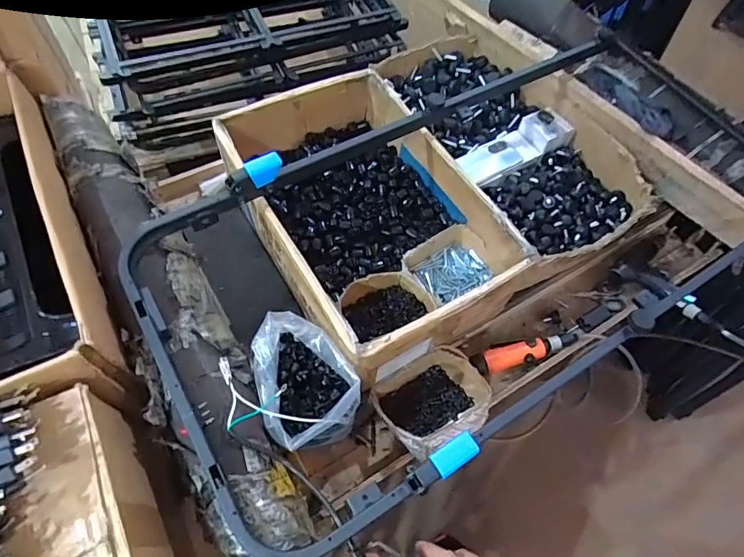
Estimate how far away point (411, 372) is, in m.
0.73
